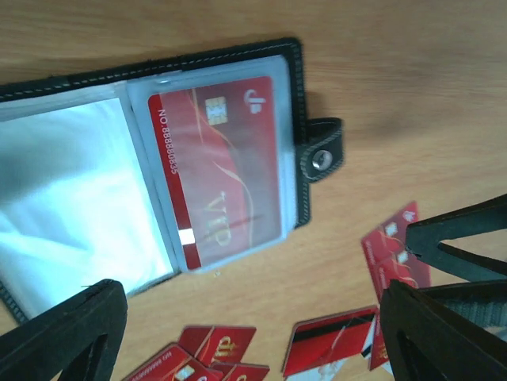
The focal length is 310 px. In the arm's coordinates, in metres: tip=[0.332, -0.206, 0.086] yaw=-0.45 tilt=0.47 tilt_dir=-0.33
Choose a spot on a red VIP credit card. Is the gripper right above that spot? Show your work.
Red VIP credit card: pixel (215, 130)
Where the gripper would land: (197, 216)
Offset right in the picture: about 0.010 m
Offset up in the picture: about 0.039 m
Picture right, in the arm's axes = (cos(yaw), sin(yaw)) = (cos(-0.45), sin(-0.45)) = (0.900, -0.435)
Picture up, in the arm's axes = (-sin(yaw), cos(yaw)) = (0.435, 0.900)
Move = offset right * picture right + offset up * picture up = 0.010 * (0.900, -0.435) + 0.039 * (0.435, 0.900) = (0.026, 0.031) m
New position = tip + move = (0.332, -0.206) + (0.026, 0.031) = (0.358, -0.175) m
Distance to move = sqrt(0.026^2 + 0.031^2) = 0.040 m
Lined up (within 0.02 m)? 0.040 >= 0.02, so no
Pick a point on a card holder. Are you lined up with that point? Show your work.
Card holder: pixel (150, 171)
Where the gripper would land: (197, 216)
Offset right in the picture: about -0.018 m
Offset up in the picture: about 0.024 m
Picture right, in the arm's axes = (cos(yaw), sin(yaw)) = (cos(-0.45), sin(-0.45)) = (0.900, -0.435)
Picture up, in the arm's axes = (-sin(yaw), cos(yaw)) = (0.435, 0.900)
Move = offset right * picture right + offset up * picture up = -0.018 * (0.900, -0.435) + 0.024 * (0.435, 0.900) = (-0.006, 0.029) m
New position = tip + move = (0.332, -0.206) + (-0.006, 0.029) = (0.326, -0.177) m
Distance to move = sqrt((-0.006)^2 + 0.029^2) = 0.030 m
Lined up (within 0.02 m)? 0.030 >= 0.02, so no
